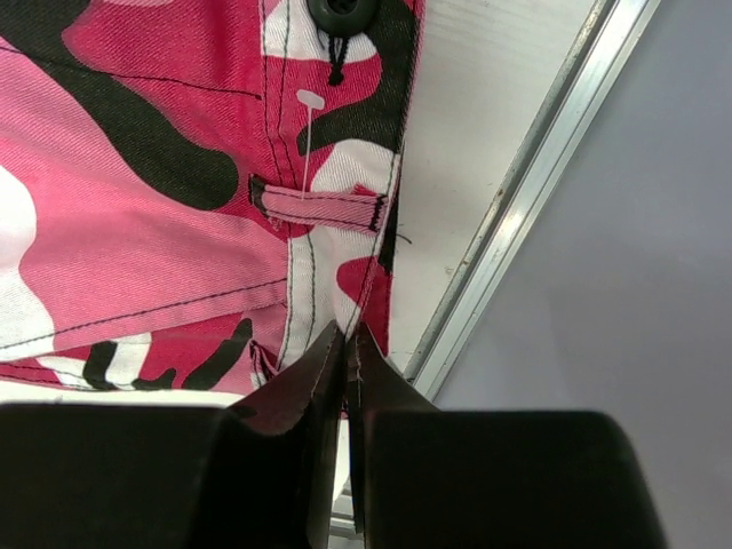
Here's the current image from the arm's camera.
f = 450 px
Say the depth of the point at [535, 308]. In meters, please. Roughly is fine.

0.18 metres.

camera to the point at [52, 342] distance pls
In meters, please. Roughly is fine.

0.16 metres.

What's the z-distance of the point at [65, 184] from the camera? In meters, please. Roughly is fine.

0.15 metres.

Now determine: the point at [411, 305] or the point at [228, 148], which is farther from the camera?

The point at [411, 305].

